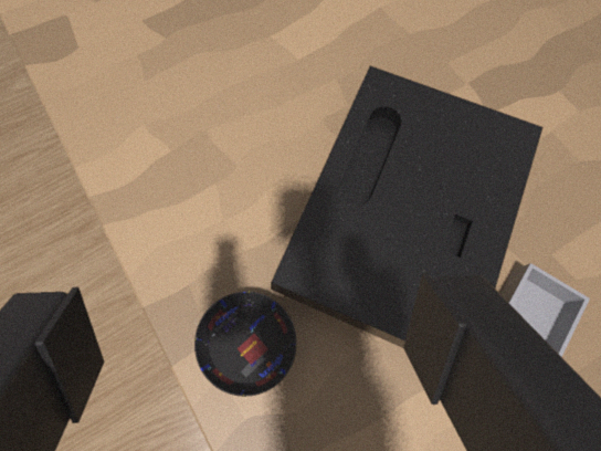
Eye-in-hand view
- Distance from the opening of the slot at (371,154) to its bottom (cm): 1.3 centimeters
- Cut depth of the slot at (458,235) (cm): 0.7 centimeters
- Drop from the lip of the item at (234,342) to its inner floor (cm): 1.8 centimeters
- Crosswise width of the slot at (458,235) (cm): 1.3 centimeters
